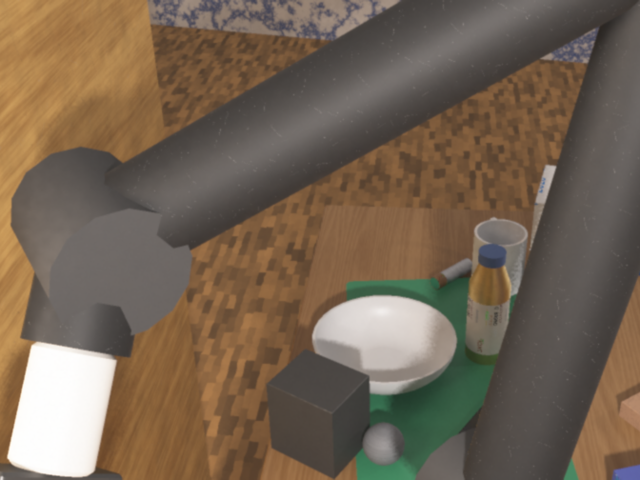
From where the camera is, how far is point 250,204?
21.81 inches

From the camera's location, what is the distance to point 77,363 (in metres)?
0.557

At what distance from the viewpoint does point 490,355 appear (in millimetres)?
1073

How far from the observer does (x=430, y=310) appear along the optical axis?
3.621 feet

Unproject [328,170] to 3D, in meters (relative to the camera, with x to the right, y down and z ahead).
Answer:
(0.005, -0.042, 0.553)

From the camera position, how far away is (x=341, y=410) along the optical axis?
90.3 centimetres

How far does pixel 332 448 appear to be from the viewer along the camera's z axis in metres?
0.912

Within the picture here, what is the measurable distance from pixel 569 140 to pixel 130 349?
30.2 cm

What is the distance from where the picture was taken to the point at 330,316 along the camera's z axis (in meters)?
1.104

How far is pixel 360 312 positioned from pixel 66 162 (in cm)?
59.3

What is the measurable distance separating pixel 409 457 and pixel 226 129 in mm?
528

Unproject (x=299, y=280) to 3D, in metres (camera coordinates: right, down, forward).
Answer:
(-0.054, 0.108, 2.463)

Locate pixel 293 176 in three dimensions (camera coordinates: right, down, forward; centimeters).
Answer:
(-1.5, -3.7, 54.6)

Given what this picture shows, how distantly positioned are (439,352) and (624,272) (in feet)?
1.674

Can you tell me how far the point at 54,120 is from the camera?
0.989m

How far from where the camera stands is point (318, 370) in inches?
37.14

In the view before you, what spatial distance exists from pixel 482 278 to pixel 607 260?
1.501ft
